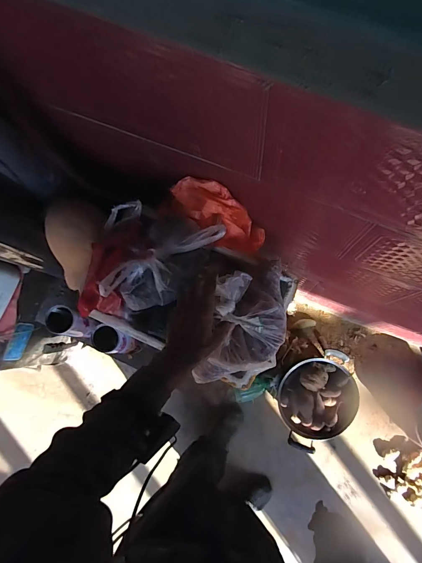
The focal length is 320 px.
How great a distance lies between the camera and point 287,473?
1.155 meters

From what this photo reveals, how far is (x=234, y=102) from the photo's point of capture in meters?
0.428

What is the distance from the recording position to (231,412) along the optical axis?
3.908 feet

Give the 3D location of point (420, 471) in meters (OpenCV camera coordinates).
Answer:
(0.814, 0.737, 1.080)

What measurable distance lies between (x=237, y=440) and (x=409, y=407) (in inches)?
27.98

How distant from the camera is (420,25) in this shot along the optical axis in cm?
30.1

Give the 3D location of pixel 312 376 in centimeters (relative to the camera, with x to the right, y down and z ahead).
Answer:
(34.9, 32.6, 103.0)

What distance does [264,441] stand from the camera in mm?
1178

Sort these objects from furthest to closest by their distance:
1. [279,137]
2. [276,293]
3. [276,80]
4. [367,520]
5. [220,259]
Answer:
[367,520] → [220,259] → [276,293] → [279,137] → [276,80]

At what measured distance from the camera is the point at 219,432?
3.835 ft

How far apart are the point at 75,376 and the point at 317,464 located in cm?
99.8

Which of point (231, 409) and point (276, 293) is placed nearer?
point (276, 293)

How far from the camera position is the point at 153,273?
603 mm

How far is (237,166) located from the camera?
21.17 inches

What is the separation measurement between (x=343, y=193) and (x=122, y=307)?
45.5 centimetres

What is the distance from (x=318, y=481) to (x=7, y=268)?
123.0 cm

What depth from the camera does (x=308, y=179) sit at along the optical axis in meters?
0.490

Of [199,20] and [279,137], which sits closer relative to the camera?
[199,20]

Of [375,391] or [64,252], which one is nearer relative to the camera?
[64,252]

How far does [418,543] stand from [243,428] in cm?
83.2

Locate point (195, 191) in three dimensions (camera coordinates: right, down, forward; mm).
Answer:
(-25, -166, 645)

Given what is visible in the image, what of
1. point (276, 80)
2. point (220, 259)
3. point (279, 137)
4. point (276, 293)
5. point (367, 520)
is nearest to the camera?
point (276, 80)

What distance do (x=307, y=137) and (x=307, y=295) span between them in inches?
30.36
